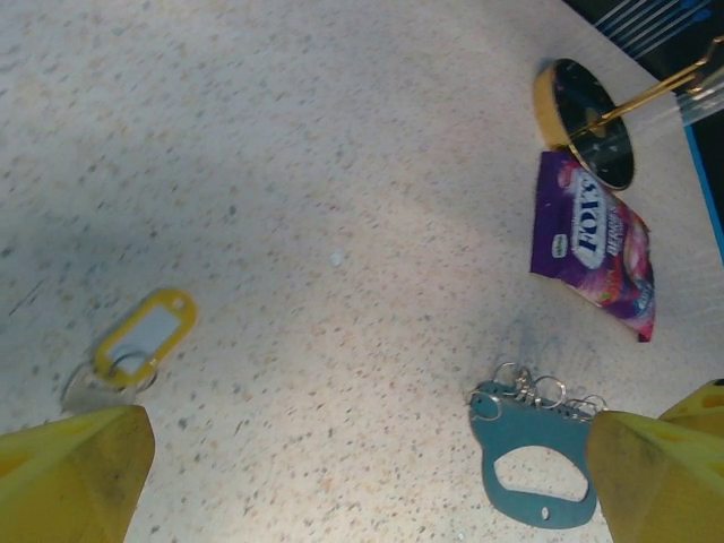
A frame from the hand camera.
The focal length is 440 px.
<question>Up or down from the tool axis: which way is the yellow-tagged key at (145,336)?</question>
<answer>Down.</answer>
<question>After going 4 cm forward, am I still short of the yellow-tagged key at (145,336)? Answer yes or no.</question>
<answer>Yes.</answer>
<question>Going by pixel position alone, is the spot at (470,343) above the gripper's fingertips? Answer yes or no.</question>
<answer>Yes.</answer>
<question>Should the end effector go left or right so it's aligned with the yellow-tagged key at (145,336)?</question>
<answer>Left.</answer>
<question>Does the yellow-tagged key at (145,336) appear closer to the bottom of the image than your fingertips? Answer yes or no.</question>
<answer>No.</answer>
